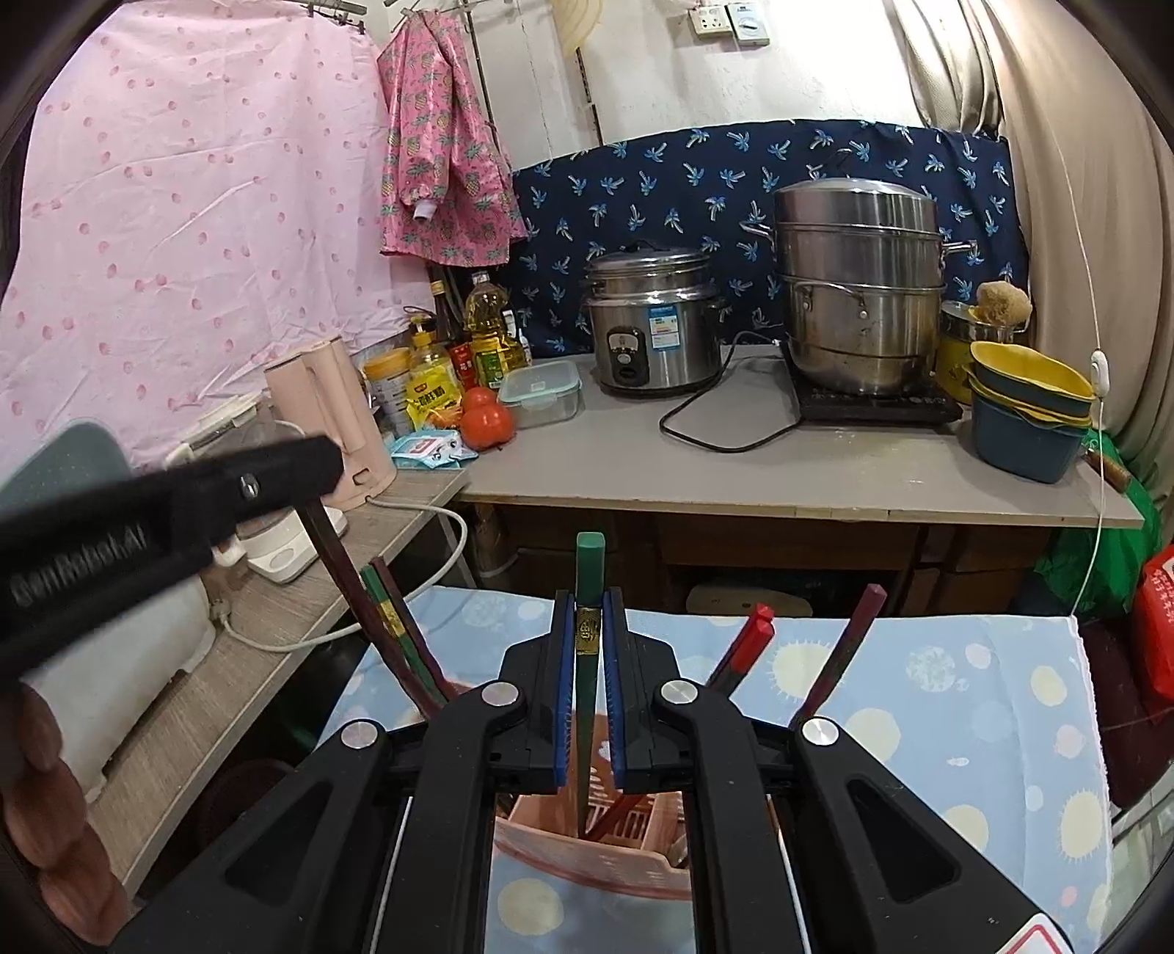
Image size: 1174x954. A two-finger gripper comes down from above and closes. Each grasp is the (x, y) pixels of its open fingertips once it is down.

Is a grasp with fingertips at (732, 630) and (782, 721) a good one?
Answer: Yes

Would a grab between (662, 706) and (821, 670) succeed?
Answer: Yes

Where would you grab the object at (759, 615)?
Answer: [[719, 650], [768, 710]]

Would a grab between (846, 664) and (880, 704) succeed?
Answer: No

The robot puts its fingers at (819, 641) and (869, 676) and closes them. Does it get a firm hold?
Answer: Yes

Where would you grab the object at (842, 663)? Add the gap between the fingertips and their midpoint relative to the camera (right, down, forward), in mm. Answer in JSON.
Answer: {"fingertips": [[814, 637], [869, 681]], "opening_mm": 32, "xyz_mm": [98, 64, 150]}

